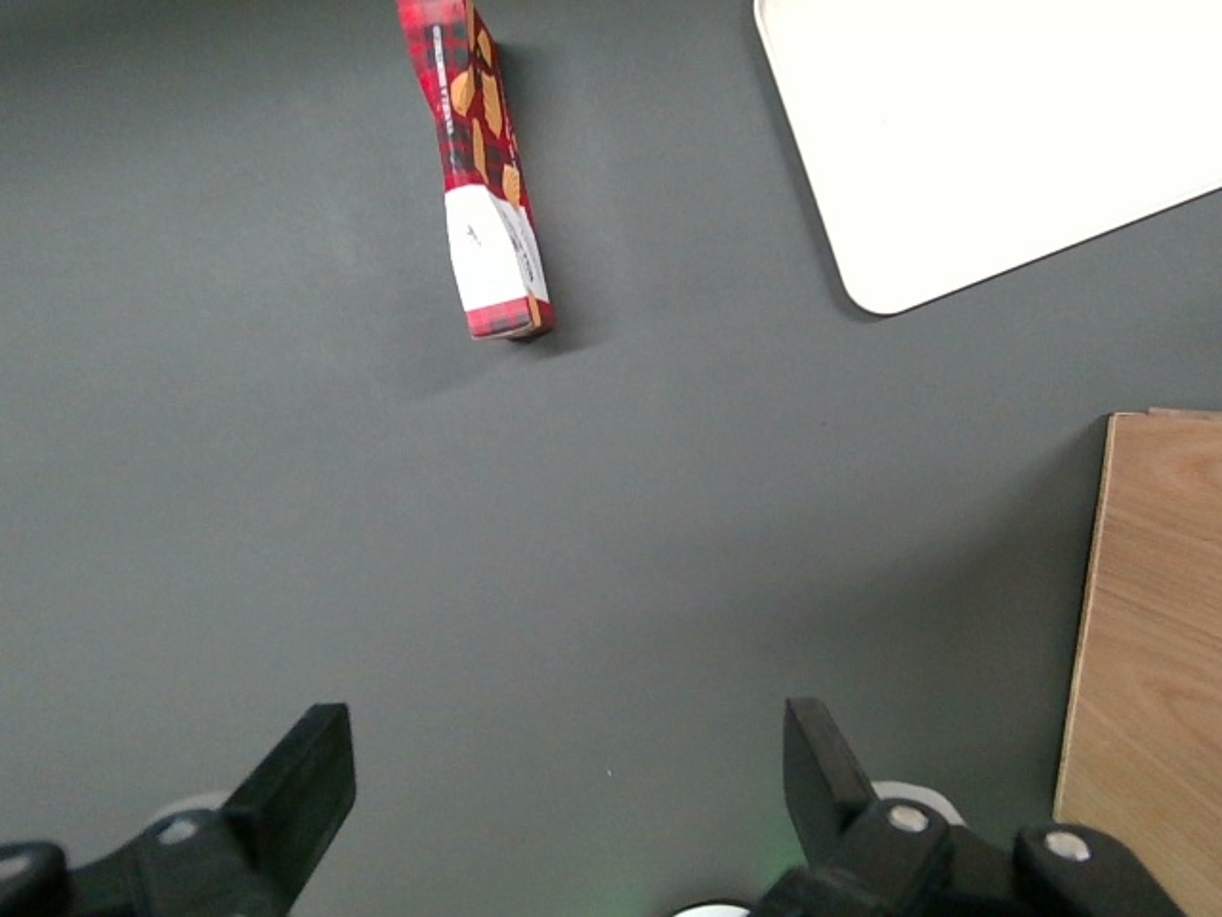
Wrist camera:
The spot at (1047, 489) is 0.000 m above the work surface.
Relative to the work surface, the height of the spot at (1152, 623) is 0.082 m.
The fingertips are 0.427 m off the work surface.
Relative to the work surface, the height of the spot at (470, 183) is 0.100 m.
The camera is 0.581 m above the work surface.
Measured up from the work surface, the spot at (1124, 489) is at 0.032 m.
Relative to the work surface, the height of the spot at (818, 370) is 0.000 m.
